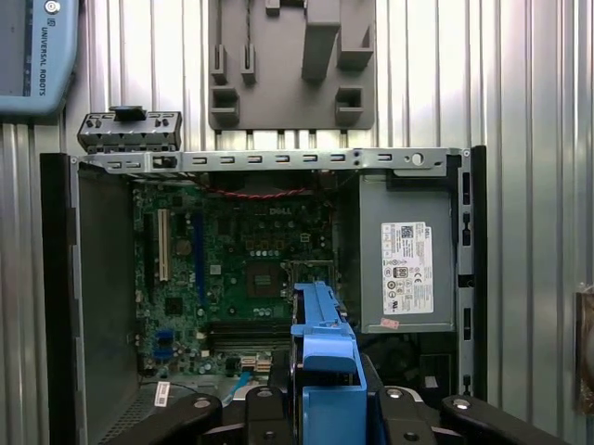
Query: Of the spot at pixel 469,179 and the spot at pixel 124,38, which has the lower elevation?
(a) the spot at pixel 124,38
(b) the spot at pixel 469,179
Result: (a)
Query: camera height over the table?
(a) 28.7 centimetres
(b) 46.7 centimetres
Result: (b)
